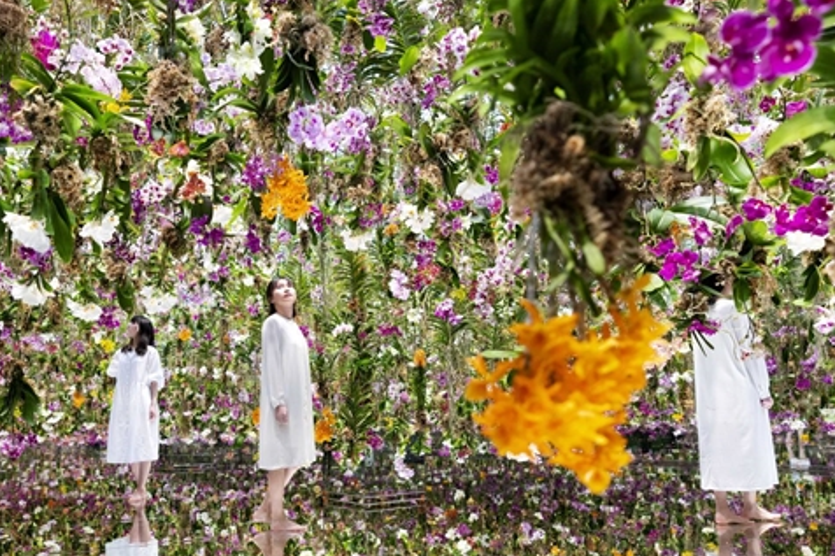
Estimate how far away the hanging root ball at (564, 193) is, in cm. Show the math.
Edge pixels: (594, 117), (595, 273)
Actual size ≈ 13.6 cm
Size in pixels = sqrt((595 - 594)^2 + (273 - 117)^2) = 156 px
Focal length ≈ 630 px
Distance = focal length * actual size / size in pixels = 630 * 13.6 / 156 = 54.9 cm
